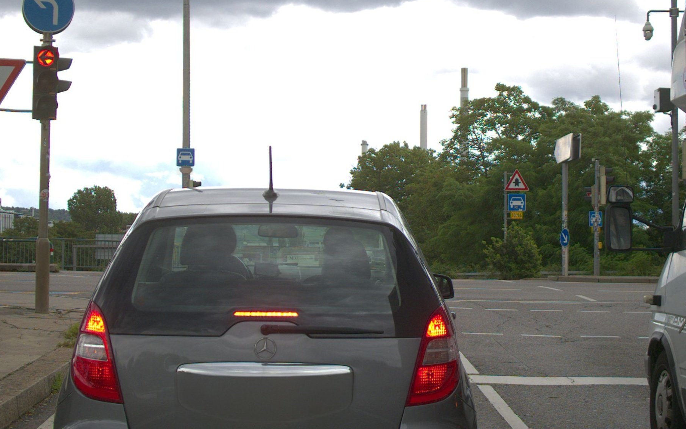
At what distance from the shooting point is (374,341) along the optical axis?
507cm

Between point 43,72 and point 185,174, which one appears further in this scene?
point 185,174

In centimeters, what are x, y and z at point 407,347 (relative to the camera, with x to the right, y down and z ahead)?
(25, 52, 517)

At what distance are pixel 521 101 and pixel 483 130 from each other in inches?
117

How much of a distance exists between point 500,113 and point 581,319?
56617 millimetres

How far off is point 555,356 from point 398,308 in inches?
338

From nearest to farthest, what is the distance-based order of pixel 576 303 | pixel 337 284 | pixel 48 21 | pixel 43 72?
pixel 337 284, pixel 48 21, pixel 43 72, pixel 576 303

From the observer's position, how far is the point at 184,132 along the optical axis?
43.5 meters

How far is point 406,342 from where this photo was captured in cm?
516

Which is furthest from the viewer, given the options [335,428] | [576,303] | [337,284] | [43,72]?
[576,303]

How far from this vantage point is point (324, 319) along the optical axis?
5.42m

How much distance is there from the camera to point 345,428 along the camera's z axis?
198 inches

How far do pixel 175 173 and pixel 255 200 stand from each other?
125 feet

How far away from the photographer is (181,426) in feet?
16.6

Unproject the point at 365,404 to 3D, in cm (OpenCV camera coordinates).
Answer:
(9, 73, 507)

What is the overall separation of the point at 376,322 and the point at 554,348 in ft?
31.1

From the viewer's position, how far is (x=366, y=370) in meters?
5.09

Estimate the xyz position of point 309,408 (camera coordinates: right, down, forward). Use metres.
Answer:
(-0.13, 0.76, 5.16)

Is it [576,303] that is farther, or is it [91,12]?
[576,303]

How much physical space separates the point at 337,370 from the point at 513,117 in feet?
240

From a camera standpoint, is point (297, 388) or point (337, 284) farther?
point (337, 284)

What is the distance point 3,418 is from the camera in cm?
807

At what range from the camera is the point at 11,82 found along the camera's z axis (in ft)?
49.5
